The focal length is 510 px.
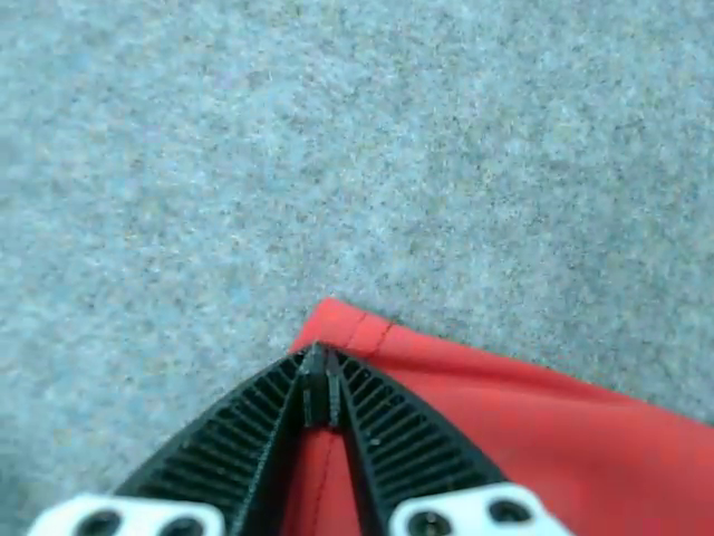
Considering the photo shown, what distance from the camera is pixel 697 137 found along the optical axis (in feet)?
0.474

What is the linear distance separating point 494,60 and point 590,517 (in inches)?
4.68

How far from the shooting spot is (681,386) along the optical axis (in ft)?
0.427

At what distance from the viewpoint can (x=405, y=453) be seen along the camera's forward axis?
0.087 m

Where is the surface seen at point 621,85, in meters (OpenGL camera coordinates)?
(0.079, 0.050, -0.146)

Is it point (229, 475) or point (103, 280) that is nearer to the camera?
point (229, 475)

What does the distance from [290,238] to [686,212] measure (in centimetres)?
10.8

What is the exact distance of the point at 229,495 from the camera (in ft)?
0.264

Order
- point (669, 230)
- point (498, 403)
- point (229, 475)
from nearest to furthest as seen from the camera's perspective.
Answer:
point (229, 475) → point (498, 403) → point (669, 230)

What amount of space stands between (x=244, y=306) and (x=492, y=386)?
62 millimetres

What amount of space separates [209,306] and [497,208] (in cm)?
7.9

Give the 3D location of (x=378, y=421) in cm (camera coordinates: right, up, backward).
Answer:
(0.6, -3.0, -9.6)

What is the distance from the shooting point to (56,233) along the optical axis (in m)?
0.126

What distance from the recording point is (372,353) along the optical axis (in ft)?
0.396

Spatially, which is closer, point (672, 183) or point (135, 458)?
point (135, 458)

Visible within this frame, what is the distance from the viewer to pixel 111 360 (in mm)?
121

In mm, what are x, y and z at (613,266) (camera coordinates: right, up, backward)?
(71, -1, -135)

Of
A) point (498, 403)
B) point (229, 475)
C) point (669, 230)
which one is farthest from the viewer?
point (669, 230)

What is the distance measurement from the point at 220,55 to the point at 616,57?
0.370 feet

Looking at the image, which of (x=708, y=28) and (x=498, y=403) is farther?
(x=708, y=28)

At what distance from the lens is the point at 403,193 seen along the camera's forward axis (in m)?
0.135

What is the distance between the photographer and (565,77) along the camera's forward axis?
0.146m

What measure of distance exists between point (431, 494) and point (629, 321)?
0.083m
